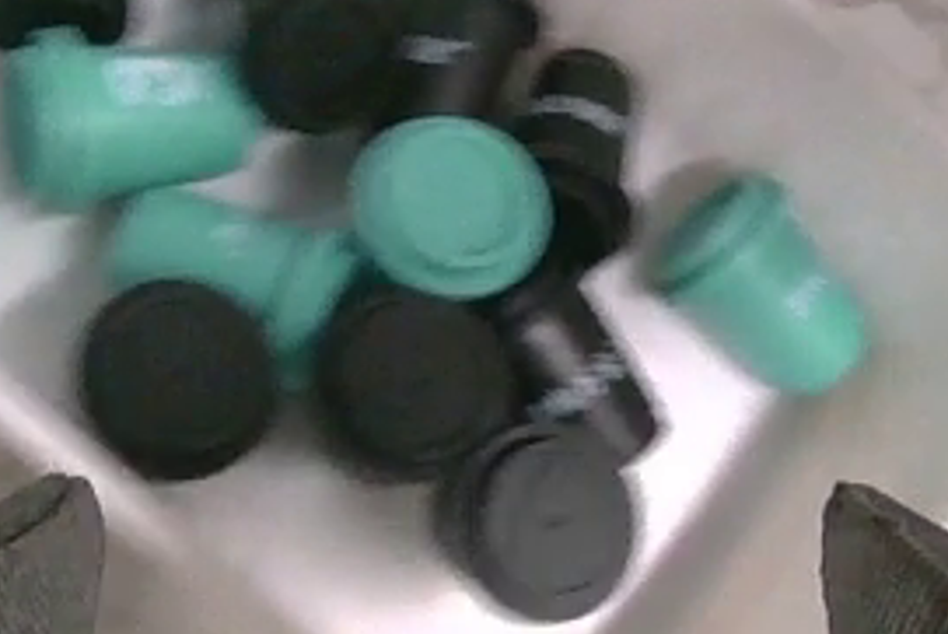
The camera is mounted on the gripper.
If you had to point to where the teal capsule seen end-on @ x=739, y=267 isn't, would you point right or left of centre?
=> Left
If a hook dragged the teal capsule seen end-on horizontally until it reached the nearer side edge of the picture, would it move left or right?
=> Right
